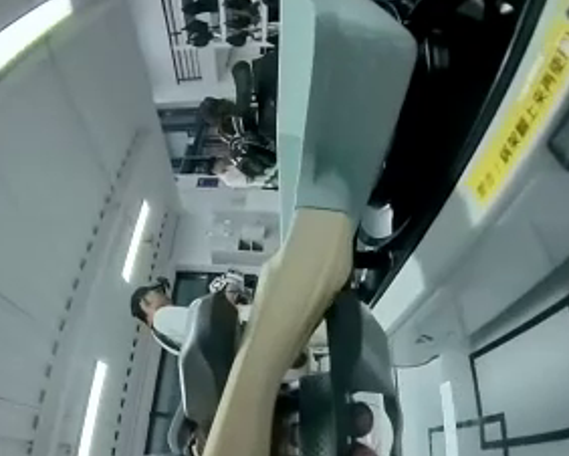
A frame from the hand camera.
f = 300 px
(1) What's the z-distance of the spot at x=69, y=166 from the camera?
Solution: Around 2.71 m
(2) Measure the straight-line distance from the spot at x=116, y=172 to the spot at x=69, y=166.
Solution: Around 1.00 m
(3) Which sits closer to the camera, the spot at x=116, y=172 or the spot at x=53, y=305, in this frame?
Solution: The spot at x=53, y=305
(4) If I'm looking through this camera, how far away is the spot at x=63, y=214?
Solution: Around 2.60 m
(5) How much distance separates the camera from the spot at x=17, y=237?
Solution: Around 1.95 m
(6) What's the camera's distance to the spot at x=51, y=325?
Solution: Around 2.27 m
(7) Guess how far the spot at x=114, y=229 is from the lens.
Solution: Around 3.30 m
